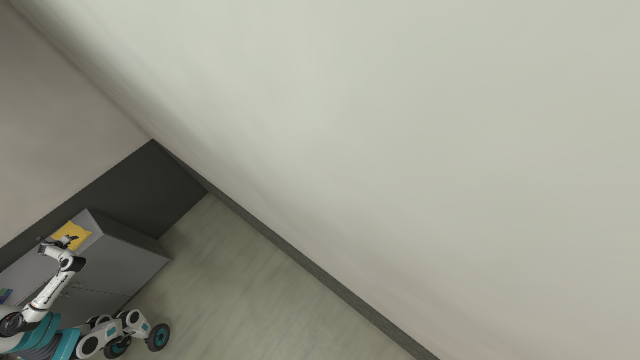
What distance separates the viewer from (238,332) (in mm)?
2021

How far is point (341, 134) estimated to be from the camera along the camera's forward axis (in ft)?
0.749

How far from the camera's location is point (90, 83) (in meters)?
1.671

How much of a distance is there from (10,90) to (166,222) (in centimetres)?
166.1

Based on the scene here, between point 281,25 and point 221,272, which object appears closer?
point 281,25

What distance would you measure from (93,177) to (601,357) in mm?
2825

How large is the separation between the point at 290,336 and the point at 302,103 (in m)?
2.253

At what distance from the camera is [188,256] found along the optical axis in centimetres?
250.3

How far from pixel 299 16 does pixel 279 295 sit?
236.2 cm

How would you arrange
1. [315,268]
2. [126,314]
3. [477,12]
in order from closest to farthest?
[477,12] < [315,268] < [126,314]

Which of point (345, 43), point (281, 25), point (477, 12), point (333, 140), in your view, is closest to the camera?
point (477, 12)

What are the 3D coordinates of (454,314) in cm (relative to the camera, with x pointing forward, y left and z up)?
(42.0, -25.2, -25.2)

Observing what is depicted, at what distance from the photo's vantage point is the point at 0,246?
167.4 cm

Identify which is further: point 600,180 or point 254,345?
point 254,345

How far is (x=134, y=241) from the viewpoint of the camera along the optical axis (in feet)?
6.982

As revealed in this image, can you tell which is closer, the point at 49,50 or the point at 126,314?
the point at 49,50

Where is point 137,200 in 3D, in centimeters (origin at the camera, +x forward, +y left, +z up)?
(229.9, 187.3, -21.0)

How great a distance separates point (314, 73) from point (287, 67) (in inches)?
1.27

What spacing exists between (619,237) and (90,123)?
2618 millimetres

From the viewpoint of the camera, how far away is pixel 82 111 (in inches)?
67.05

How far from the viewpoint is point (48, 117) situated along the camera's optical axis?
158.2 cm

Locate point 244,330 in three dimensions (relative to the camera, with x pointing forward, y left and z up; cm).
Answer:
(202.3, 68.2, -135.9)

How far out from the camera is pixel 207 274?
2.358 meters
